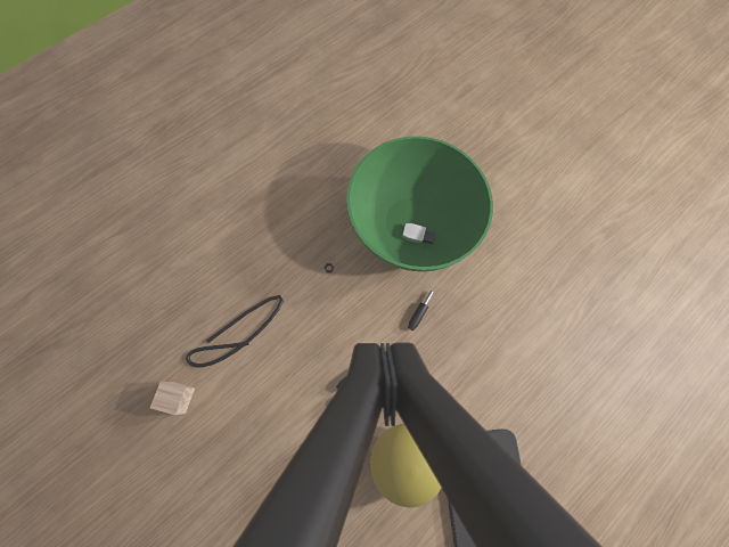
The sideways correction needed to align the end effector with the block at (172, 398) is 18.2 centimeters to the left.
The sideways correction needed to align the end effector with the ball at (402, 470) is 2.7 centimeters to the right.
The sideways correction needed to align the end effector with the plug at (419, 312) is 5.7 centimeters to the right.
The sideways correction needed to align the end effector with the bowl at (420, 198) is 6.6 centimeters to the right.
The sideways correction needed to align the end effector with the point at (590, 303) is 25.1 centimeters to the right.
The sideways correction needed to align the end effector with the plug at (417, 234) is 5.8 centimeters to the right.
